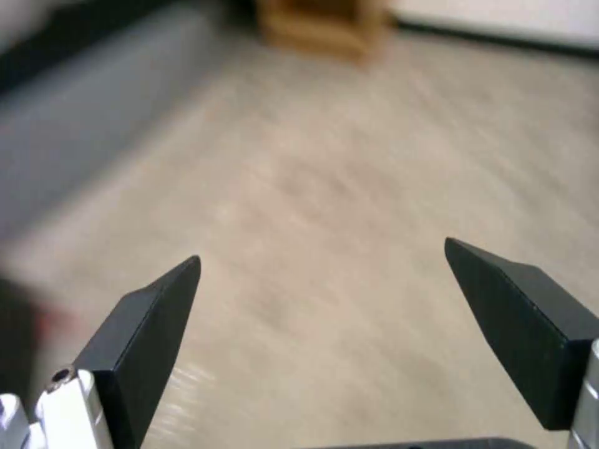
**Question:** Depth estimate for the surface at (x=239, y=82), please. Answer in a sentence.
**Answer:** The camera is 38.3 inches from the surface at (x=239, y=82).

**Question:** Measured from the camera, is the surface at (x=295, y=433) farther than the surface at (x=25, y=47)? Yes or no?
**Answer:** no

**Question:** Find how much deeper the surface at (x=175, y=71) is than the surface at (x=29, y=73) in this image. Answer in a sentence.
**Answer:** It's 13.9 inches farther away.

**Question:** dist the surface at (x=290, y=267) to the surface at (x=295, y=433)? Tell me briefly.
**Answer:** Roughly 8.5 inches in a straight line.

